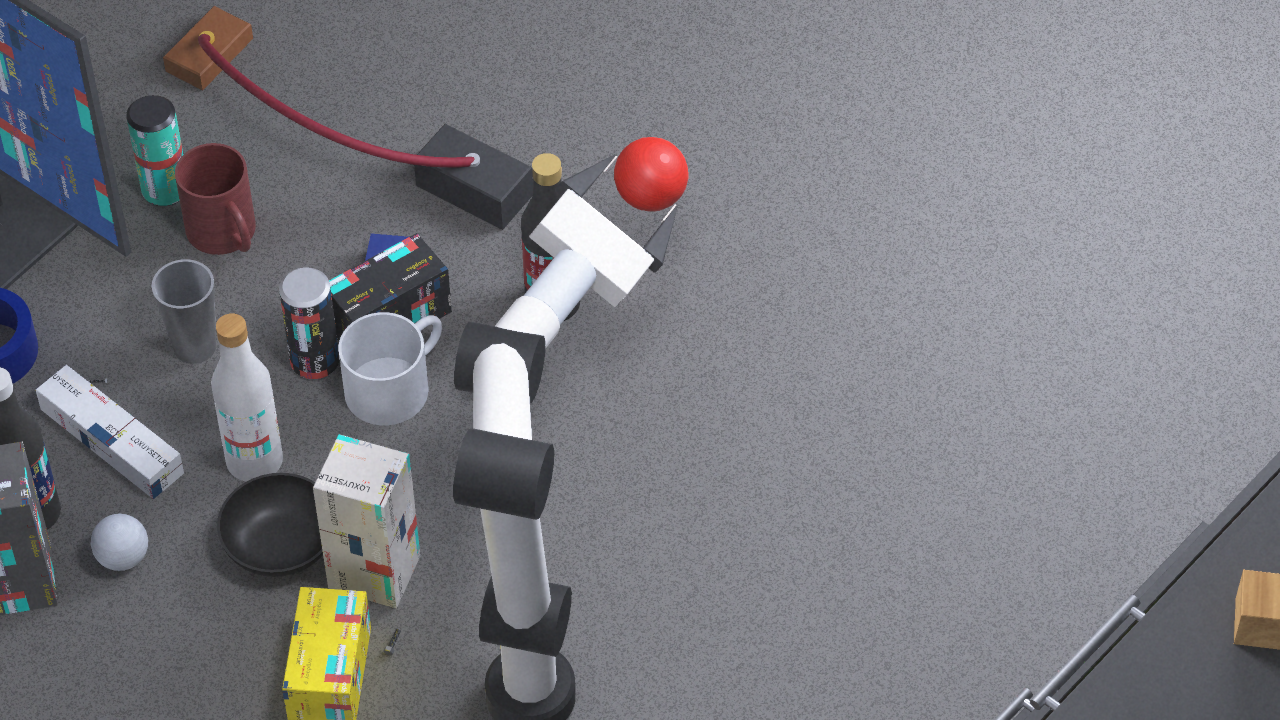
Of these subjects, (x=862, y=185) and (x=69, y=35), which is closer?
(x=69, y=35)

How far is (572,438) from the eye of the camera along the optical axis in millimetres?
3421

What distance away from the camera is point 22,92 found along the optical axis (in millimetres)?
3287

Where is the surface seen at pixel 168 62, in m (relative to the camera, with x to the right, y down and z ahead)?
(-0.539, -0.340, 3.712)

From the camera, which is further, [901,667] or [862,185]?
[862,185]

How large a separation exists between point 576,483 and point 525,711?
0.300m

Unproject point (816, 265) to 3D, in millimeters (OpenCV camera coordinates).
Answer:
(194, -104, 3558)

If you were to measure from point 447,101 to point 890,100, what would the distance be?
50.5cm

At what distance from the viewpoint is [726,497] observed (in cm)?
337.5

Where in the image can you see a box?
(367,519)

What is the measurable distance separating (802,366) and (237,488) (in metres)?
0.617

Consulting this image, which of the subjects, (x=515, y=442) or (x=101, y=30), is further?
(x=101, y=30)

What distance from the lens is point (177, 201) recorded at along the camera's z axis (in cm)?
361.0

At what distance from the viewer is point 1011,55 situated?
12.271 feet

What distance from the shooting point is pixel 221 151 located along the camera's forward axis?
3.544m

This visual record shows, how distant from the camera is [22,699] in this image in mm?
3235

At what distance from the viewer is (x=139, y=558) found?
330.1 centimetres

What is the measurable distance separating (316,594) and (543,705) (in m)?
0.253
